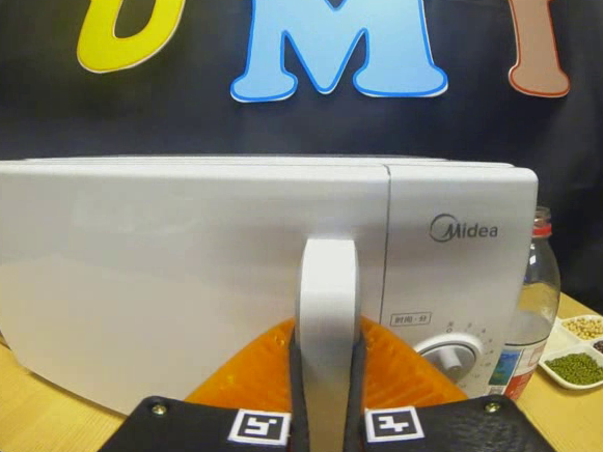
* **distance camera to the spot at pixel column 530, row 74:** 399 mm
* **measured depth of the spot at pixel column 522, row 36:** 382 mm
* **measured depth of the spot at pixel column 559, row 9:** 350 mm
